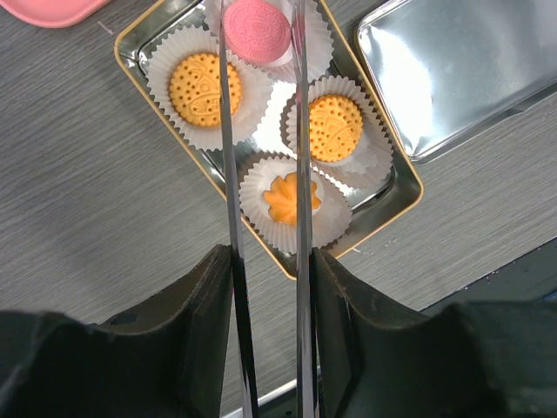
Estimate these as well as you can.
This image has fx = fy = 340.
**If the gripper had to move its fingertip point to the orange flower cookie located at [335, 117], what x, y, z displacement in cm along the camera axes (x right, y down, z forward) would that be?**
(4.3, -8.4, 9.1)

